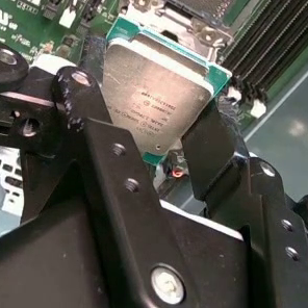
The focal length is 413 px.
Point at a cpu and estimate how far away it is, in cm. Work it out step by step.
Location: (157, 95)
Opposite edges: (107, 45), (193, 120)
Size in the image = √((193 - 107)² + (120 - 45)²) = 114 px
Physical size ≈ 4.2 cm
Distance = focal length × physical size / size in the image = 413 × 4.2 / 114 = 15.2 cm
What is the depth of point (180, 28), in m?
0.245
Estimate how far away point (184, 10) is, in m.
0.243
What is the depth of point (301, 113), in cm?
25.4
